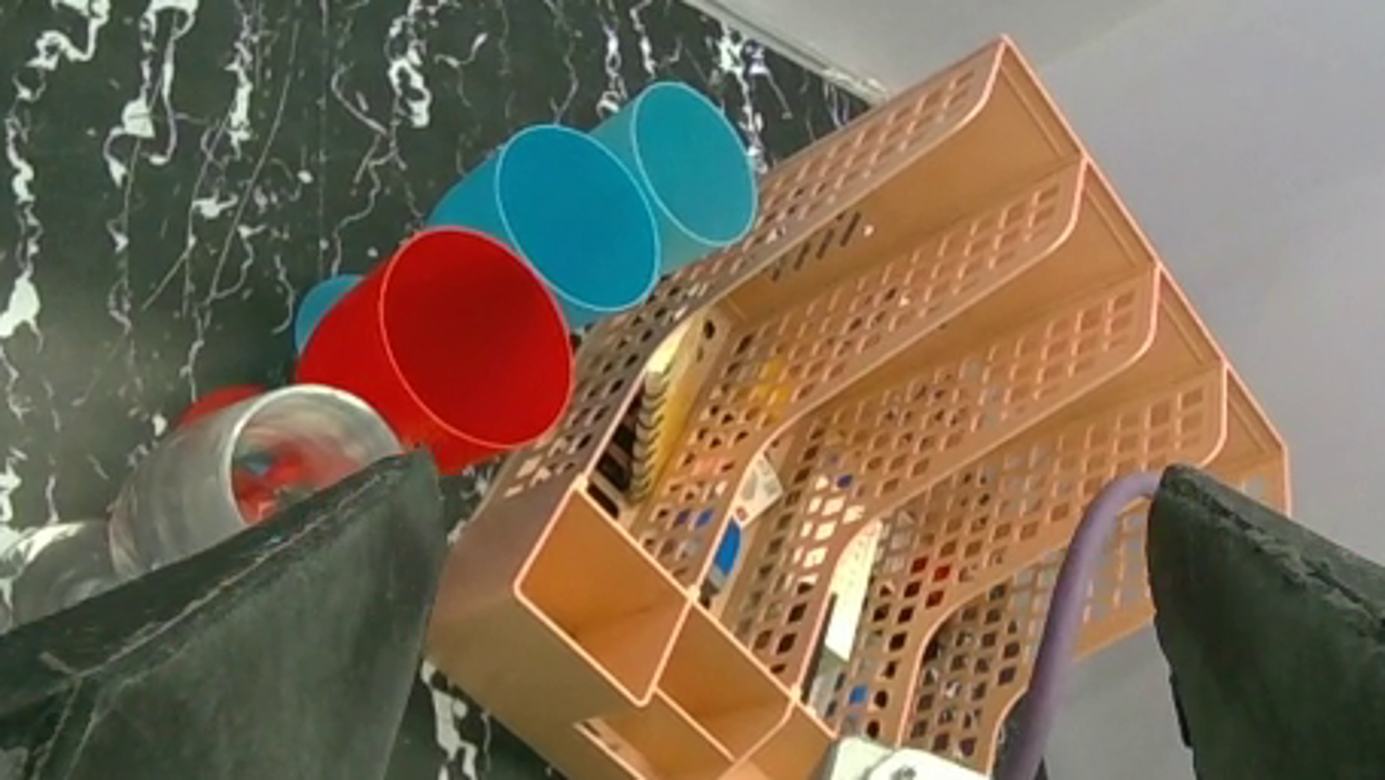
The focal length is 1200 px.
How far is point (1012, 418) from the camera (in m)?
0.659
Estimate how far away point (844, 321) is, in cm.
68.5
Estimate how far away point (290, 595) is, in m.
0.106
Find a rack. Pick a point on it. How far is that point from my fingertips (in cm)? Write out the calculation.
Where the fingertips would meet: at (788, 489), depth ≈ 14.9 cm
Rack: at (856, 595), depth ≈ 71.2 cm
Forward = object depth − fingertip depth = 71.2 − 14.9 = 56.3 cm
Right of the fingertips ≈ 3.4 cm
Down from the fingertips ≈ 13.5 cm
Distance = √(forward² + right² + down²) = √(56.3² + 3.4² + 13.5²) = 58.0 cm
